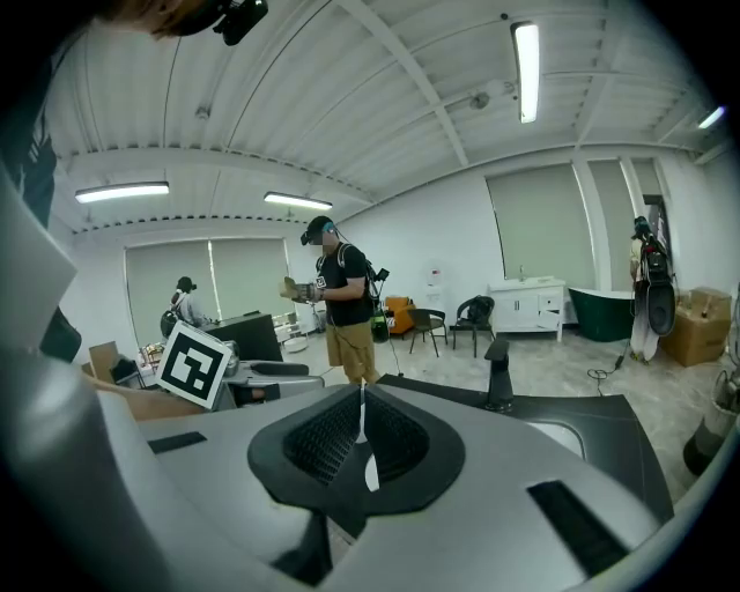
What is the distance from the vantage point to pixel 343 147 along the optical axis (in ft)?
6.104

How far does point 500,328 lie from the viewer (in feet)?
6.898

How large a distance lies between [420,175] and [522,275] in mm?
2352

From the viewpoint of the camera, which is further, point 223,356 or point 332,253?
point 332,253

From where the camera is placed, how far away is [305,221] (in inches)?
164.85

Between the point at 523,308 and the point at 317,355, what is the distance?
126.69 inches

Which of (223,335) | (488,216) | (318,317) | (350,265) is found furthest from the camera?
(318,317)

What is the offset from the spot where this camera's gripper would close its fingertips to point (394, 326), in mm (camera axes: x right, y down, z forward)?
(460, 479, 2900)

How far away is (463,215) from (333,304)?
265.7 centimetres

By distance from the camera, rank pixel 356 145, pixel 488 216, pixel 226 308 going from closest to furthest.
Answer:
pixel 356 145, pixel 488 216, pixel 226 308

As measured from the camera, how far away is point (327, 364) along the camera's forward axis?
2487 millimetres

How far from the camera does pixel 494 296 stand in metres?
2.081

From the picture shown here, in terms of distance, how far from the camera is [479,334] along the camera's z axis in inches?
100.05

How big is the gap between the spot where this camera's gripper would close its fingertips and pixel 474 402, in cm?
51.5

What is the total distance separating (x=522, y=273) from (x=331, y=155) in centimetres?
321.9

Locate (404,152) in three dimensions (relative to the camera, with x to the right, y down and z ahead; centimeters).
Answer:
(50.8, -207.6, 208.3)

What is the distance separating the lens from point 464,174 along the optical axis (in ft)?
7.836

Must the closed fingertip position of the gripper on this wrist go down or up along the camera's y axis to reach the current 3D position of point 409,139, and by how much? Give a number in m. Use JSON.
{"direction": "up", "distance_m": 2.113}

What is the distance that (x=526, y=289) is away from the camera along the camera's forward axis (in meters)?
1.811

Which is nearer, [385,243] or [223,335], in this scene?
[223,335]

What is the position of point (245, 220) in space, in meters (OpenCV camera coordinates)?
(-2.679, -1.654, 3.187)

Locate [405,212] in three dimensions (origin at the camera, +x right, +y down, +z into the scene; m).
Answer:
(0.698, -1.610, 3.135)

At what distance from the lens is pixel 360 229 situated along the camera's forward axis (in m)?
3.822

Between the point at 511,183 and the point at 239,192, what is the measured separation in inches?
171.87

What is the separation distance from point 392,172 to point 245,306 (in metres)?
3.978

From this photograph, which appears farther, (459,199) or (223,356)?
(459,199)

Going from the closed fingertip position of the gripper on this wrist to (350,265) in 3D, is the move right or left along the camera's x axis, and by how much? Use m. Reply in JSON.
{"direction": "left", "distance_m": 0.109}
